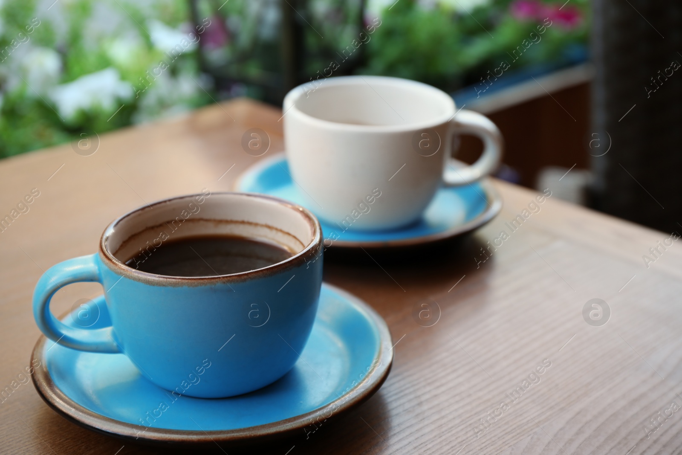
1. Please compute the straight-line distance between the cup handle at x=56, y=325 and the cup rim at x=211, y=279. Answer in a sentence.
Going straight from the cup handle at x=56, y=325 to the cup rim at x=211, y=279 covers 7.4 cm.
2. How far from the camera would you say the cup handle at x=56, y=325 is? Answer in a sentence.
The cup handle at x=56, y=325 is at a depth of 39.5 cm.
3. Tell which is farther away: the white ceramic cup at x=379, y=147 or the blue ceramic cup at x=203, y=307. Answer in a sentence.
Measured from the camera, the farther of the white ceramic cup at x=379, y=147 and the blue ceramic cup at x=203, y=307 is the white ceramic cup.
4. I want to know how far the blue saucer at x=241, y=417 is from the camera. Answer in a sentence.
The estimated depth of the blue saucer at x=241, y=417 from the camera is 38.5 cm.
5. What depth would a depth sensor at the camera report for the dark coffee in cup at x=208, y=256? Answer in a sentence.
From where the picture was taken, the dark coffee in cup at x=208, y=256 is about 42.3 cm away.
6. Can you tell how far the cup rim at x=211, y=279 is from the camera? Answer in a sentence.
The range from the camera to the cup rim at x=211, y=279 is 36.7 cm.
7. What distance is pixel x=589, y=367 from the camera at? Answer in a sentence.
Pixel x=589, y=367 sits 44.1 cm from the camera.
8. how far between the blue saucer at x=241, y=417 and the dark coffee in cup at x=208, y=256
Answer in a sentence.
Taking depth into account, the blue saucer at x=241, y=417 and the dark coffee in cup at x=208, y=256 are 7.4 cm apart.
